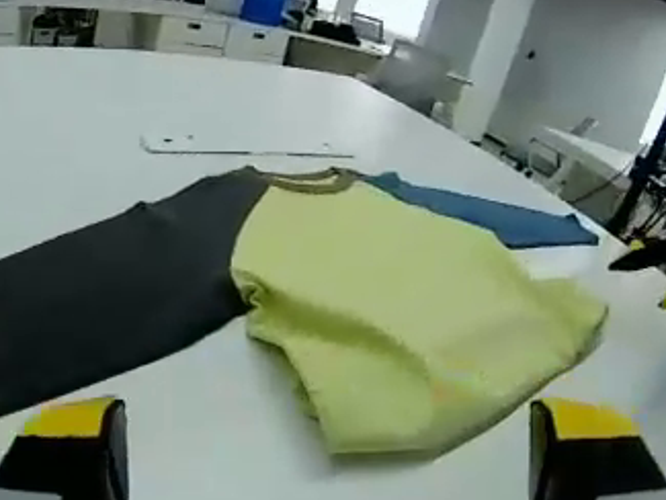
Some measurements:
Has the faint template at (242, 146) got more than 200 mm of space between it and the camera? (Y/N)
Y.
Estimate depth: the surface at (646, 74). Answer in millimetres. Number only.
3493
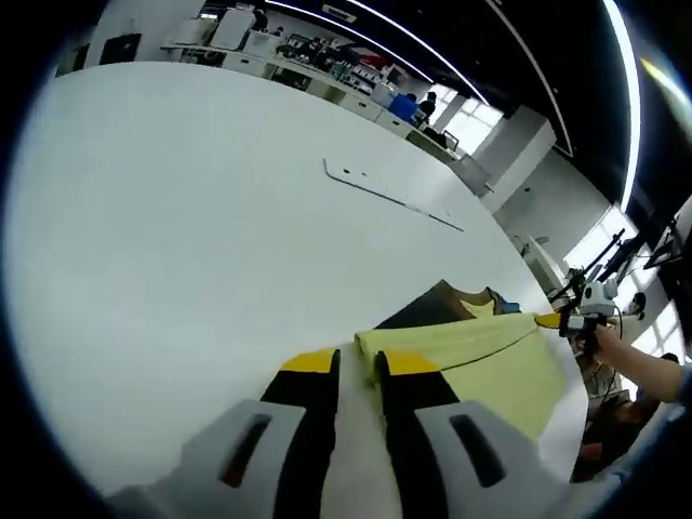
Has the surface at (387, 66) got more than 3000 mm of space between it and the camera? (Y/N)
Y.
Estimate depth: the yellow garment at (488, 362). Answer in millimetres. Number only.
162
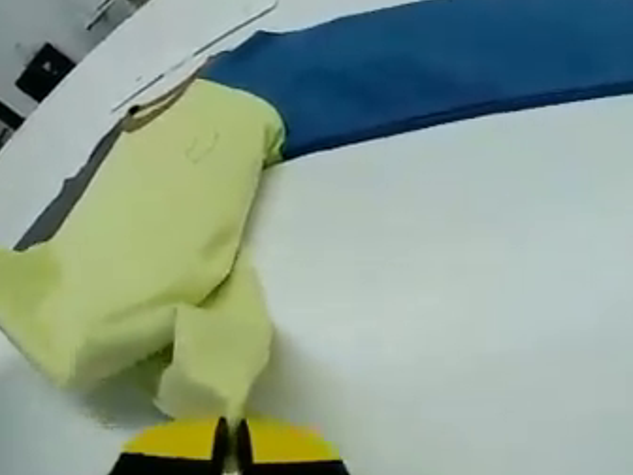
Has the surface at (153, 255) got more than 110 mm of space between it and the camera? (Y/N)
Y.
Estimate depth: the surface at (402, 161). Answer in millimetres. Number only.
192
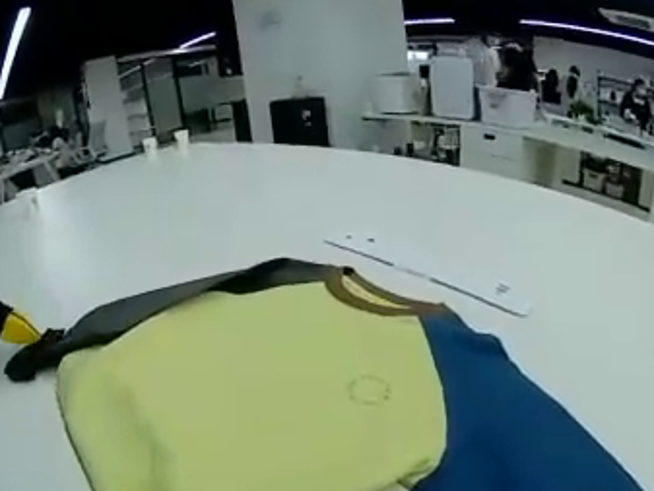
Has the garment at (253, 435) got more than 400 mm of space between it and the camera? (Y/N)
N.
Estimate depth: the surface at (51, 317). Answer in millimetres. Number only.
416
